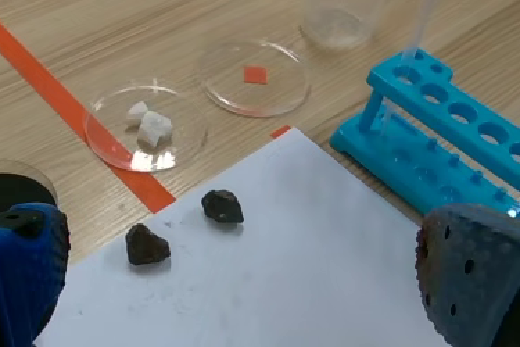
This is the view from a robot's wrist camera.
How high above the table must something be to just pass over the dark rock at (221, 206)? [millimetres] Its top is 22 millimeters up.
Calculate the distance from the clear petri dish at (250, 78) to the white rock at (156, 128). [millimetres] Around 109 millimeters.
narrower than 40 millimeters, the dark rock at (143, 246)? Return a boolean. True
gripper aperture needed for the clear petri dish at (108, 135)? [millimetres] Probably around 92 millimeters.
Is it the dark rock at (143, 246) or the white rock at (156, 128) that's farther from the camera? The white rock is farther.
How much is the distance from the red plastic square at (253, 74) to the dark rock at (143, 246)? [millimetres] It's about 207 millimeters.
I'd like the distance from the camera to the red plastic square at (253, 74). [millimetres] The red plastic square at (253, 74) sits about 461 millimeters away.
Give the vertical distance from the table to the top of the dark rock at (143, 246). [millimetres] It reaches 22 millimeters.
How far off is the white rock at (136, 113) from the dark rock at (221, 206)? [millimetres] Best guess: 107 millimeters.
